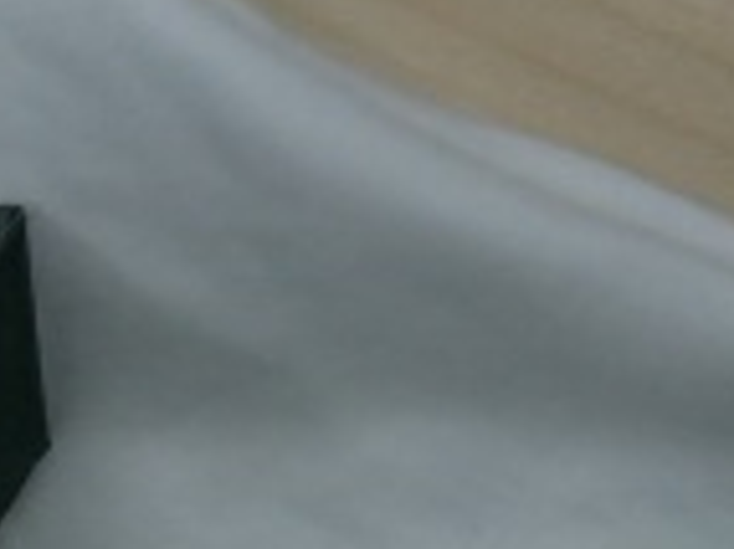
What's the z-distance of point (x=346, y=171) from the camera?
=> 11.9 cm
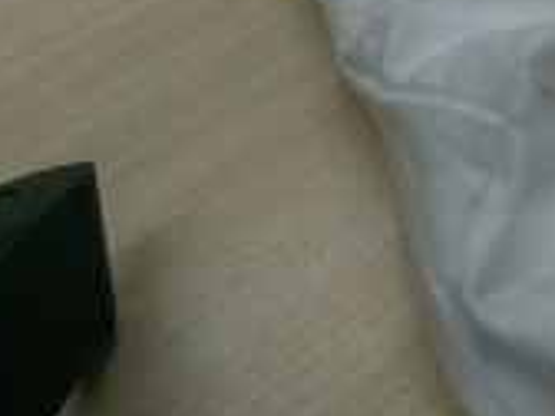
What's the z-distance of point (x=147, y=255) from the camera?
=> 10.8 cm
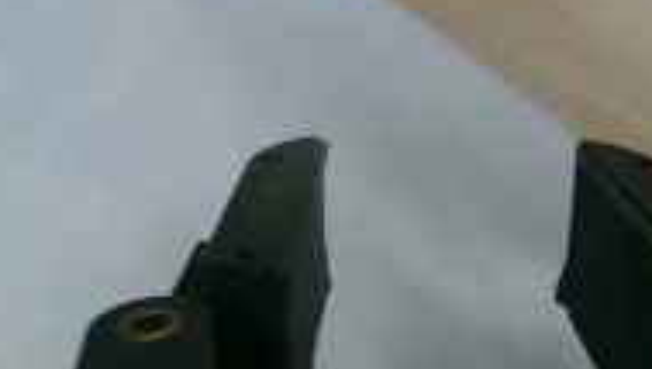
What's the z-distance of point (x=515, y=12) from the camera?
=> 17.6 cm
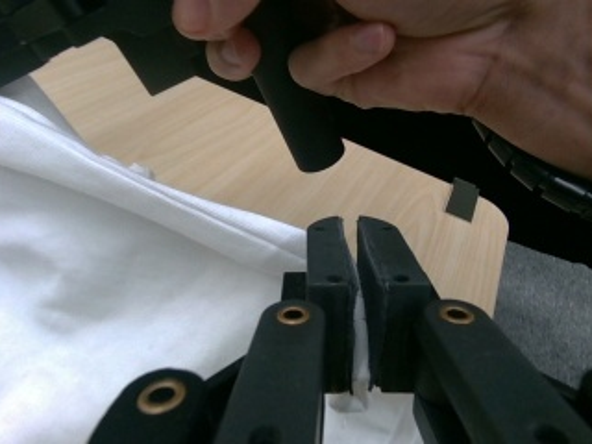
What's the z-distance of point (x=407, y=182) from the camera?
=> 31.8 cm
